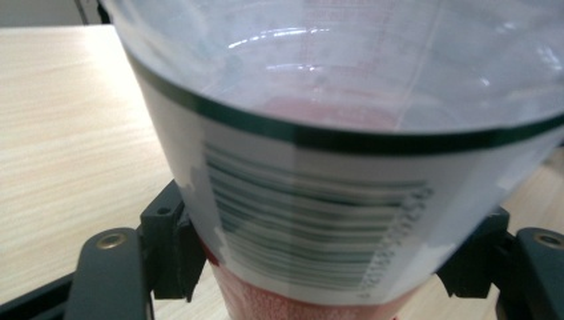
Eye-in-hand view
<question>What's the camera's distance to the point at (156, 143), in cm? Roughly is fine.</question>
<answer>23 cm</answer>
<question>How much distance separates the camera from the point at (217, 288), in cm? Roughly is fine.</question>
<answer>16 cm</answer>
<question>Estimate depth: the point at (35, 195). I need it in cm. Roughly is fine.</question>
<answer>18 cm</answer>
<question>Based on this photo, what's the distance between the point at (77, 18) and the point at (217, 288), in cm? Roughly is fine.</question>
<answer>153 cm</answer>
<question>distance from camera to the point at (77, 18), in cm? Roughly is fine.</question>
<answer>123 cm</answer>
<question>Estimate the camera's range to the point at (89, 84). I need it in cm. Roughly is fine.</question>
<answer>28 cm</answer>
